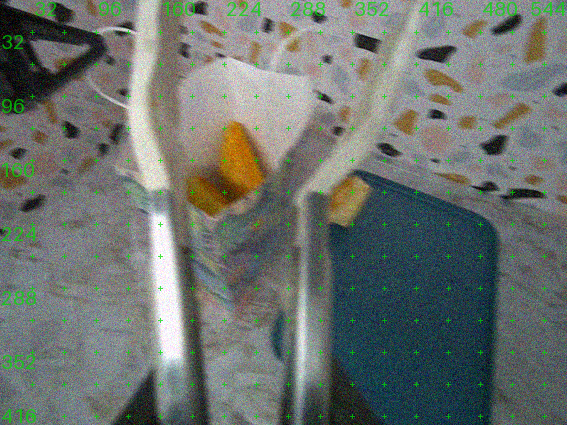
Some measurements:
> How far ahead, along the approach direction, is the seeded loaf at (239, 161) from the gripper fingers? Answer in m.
0.284 meters
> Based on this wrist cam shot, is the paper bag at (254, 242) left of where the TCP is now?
No
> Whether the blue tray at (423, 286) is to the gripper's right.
Yes
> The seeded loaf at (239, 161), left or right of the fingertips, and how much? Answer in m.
0.006 meters left
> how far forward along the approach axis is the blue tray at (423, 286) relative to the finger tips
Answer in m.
0.240 meters
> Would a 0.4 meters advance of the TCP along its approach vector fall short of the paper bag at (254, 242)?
No
